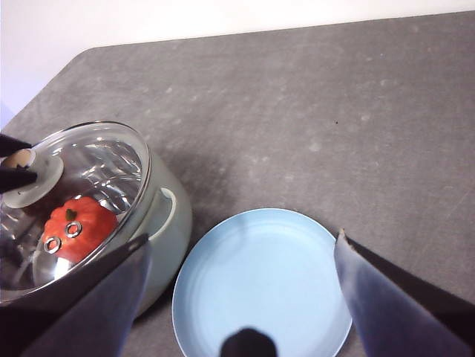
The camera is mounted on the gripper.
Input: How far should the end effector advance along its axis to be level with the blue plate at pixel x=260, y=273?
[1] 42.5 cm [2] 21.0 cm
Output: [2]
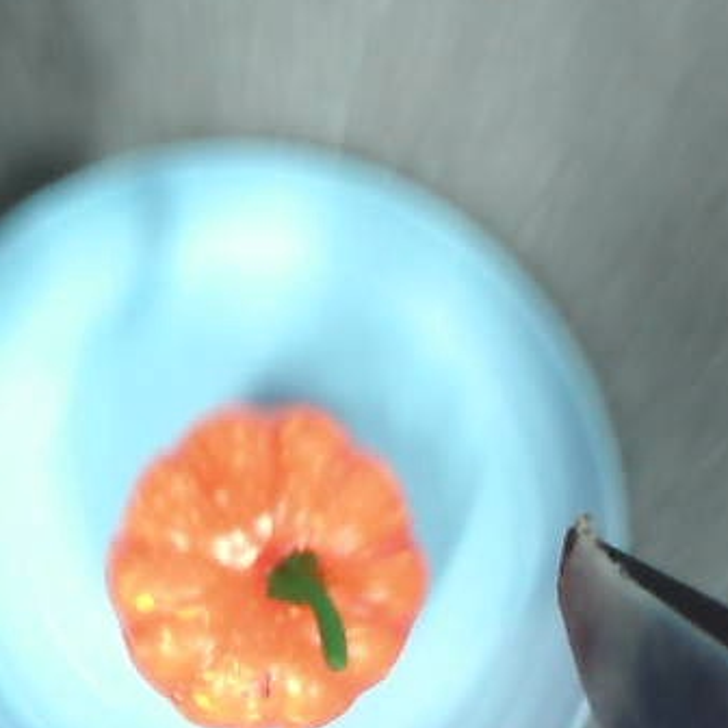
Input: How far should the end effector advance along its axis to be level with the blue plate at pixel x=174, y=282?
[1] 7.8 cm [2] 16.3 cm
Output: [2]
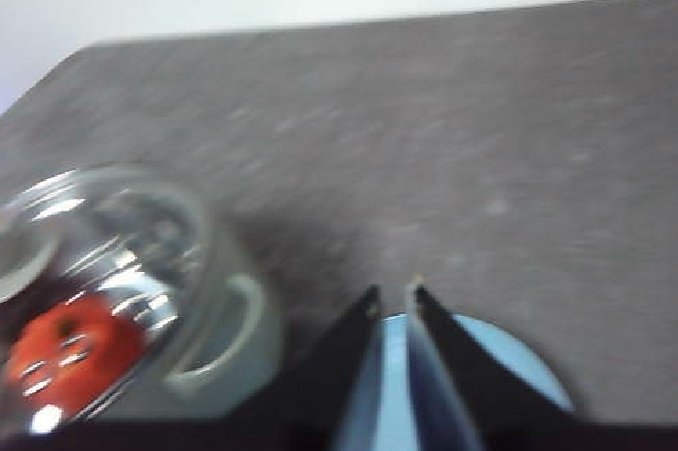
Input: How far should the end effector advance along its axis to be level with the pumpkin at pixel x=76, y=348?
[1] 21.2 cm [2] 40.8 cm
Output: [1]
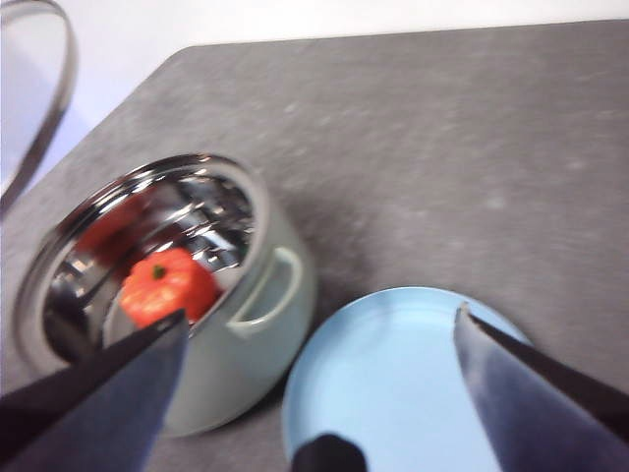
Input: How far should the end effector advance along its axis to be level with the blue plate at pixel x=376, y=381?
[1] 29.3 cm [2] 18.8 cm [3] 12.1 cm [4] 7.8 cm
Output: [2]
